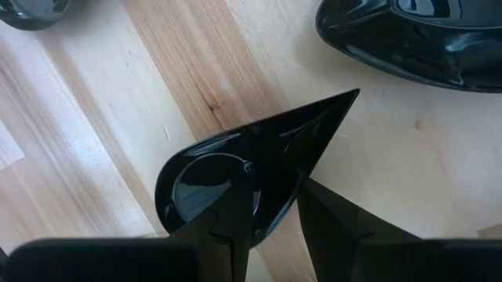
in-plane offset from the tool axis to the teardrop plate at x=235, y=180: 16 millimeters to the left / 7 millimeters up
